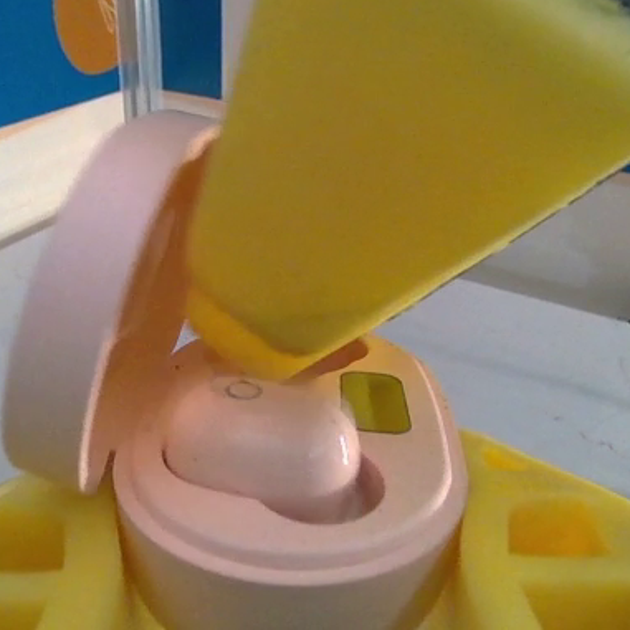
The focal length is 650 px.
[request] Making a two-panel strip of the pink earbud near <273, 443> and the lid arranged as they are in the photo, which panel goes on the right, the pink earbud near <273, 443> or the lid?
A. the pink earbud
B. the lid
[reply] A
[request] Suppose the lid gets bumped rightward in the photo. Does that move it toward the centre?
A. yes
B. no
[reply] A
[request] Taking the top-left corner as the origin, which would have the maximum y pixel coordinate, the lid or the pink earbud near <273, 443>?
A. the pink earbud
B. the lid
[reply] A
[request] If a horizontal line swept up the image from its bottom edge, which would it touch first, the lid or the pink earbud near <273, 443>?
A. the pink earbud
B. the lid
[reply] A
